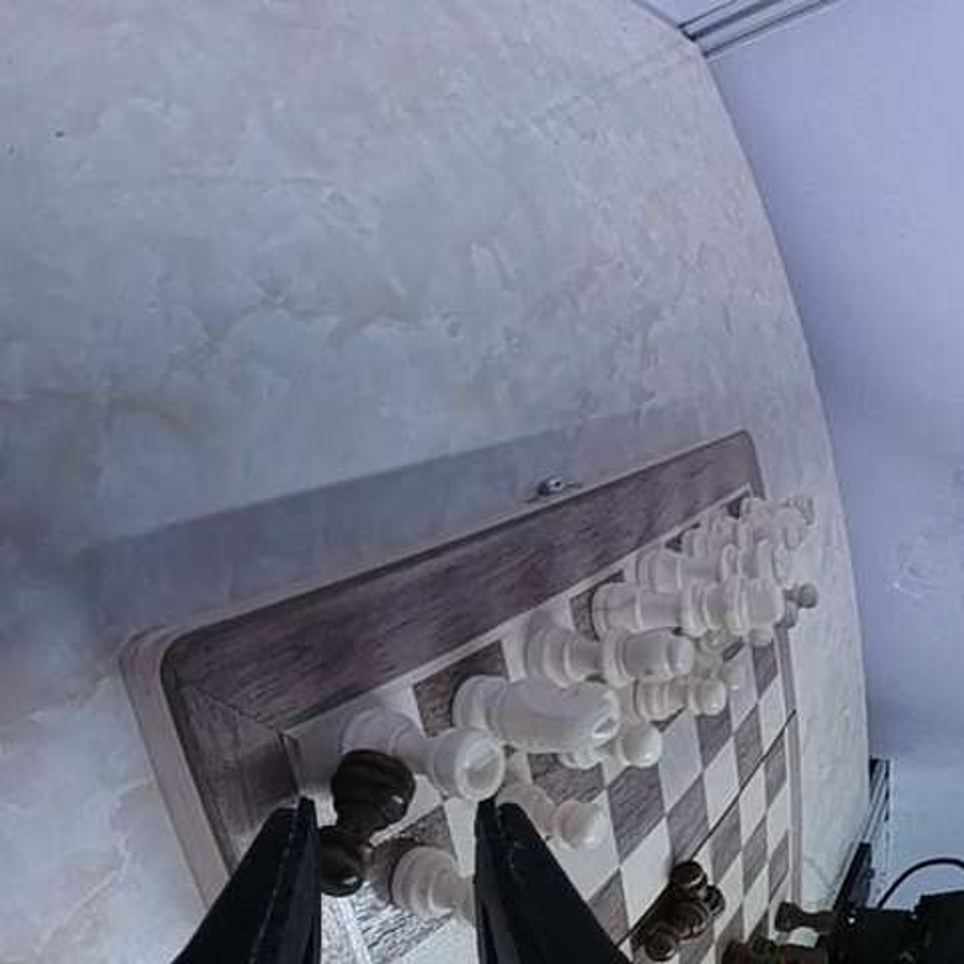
How far ahead of the fingertips, along the gripper's axis, is the small dark pawn at pixel (374, 788)? Give it in millimeters. Use a full sentence.
Answer: In the gripper's forward direction, the gap from the tips to the small dark pawn at pixel (374, 788) measures 22 millimeters.
How far left or right should I steer the arm to line up with the small dark pawn at pixel (374, 788)? Give it in millimeters. Use a full sentence.
Answer: Taken left-right from the claw, the small dark pawn at pixel (374, 788) is located 4 millimeters to the left.
